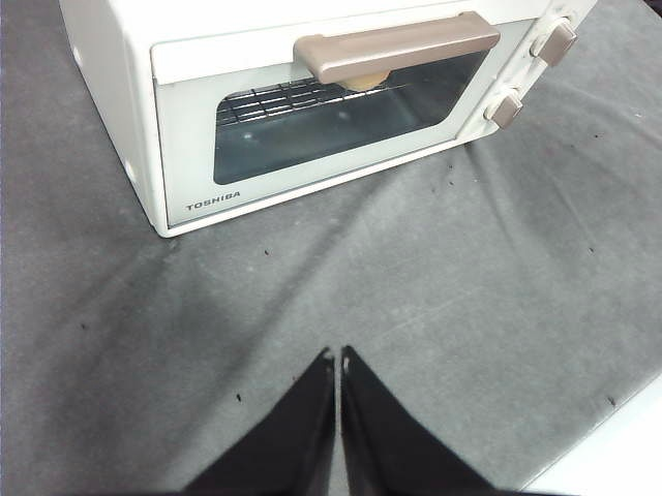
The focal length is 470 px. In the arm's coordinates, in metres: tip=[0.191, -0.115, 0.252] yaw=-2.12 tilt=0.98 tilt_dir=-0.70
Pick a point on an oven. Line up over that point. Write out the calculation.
Oven: pixel (115, 62)
Spot straight below the gripper: (266, 489)
Gap right in the image ~ -0.109 m
Gap up in the image ~ 0.177 m
Image right, in the arm's axes = (cos(yaw), sin(yaw)) = (cos(-2.12), sin(-2.12)) = (-0.522, -0.853)
Image up, in the arm's axes = (-sin(yaw), cos(yaw)) = (0.853, -0.522)
Move = gap right * image right + gap up * image up = -0.109 * (-0.522, -0.853) + 0.177 * (0.853, -0.522) = (0.208, 0.001) m
Goal = tip + move = (0.191, -0.115) + (0.208, 0.001) = (0.399, -0.114) m
Distance to move = sqrt(0.208**2 + 0.001**2) = 0.208 m
Already lined up (within 0.02 m)? 0.208 >= 0.02, so no
